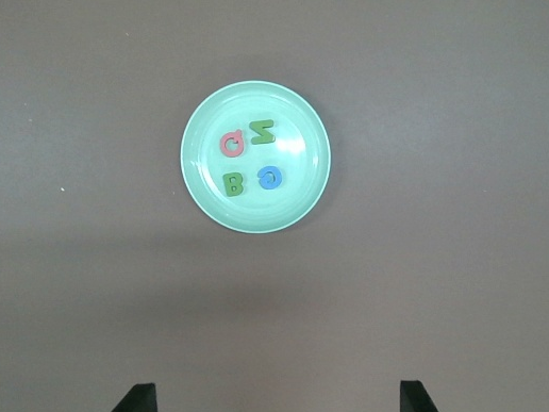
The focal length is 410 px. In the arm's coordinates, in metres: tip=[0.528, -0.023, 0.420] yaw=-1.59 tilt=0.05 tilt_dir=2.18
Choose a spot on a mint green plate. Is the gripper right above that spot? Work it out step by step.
Mint green plate: at (254, 147)
Going straight down, the gripper lands at: (307, 238)
Gap right in the picture: about -0.069 m
Gap up in the picture: about 0.126 m
Picture right, in the arm's axes = (cos(yaw), sin(yaw)) = (cos(-1.59), sin(-1.59)) = (-0.019, -1.000)
Picture up, in the arm's axes = (-sin(yaw), cos(yaw)) = (1.000, -0.019)
Move = gap right * picture right + gap up * picture up = -0.069 * (-0.019, -1.000) + 0.126 * (1.000, -0.019) = (0.127, 0.067) m
New position = tip + move = (0.528, -0.023) + (0.127, 0.067) = (0.655, 0.044) m
Distance to move = sqrt(0.127^2 + 0.067^2) = 0.144 m
Lined up (within 0.02 m)? 0.144 >= 0.02, so no
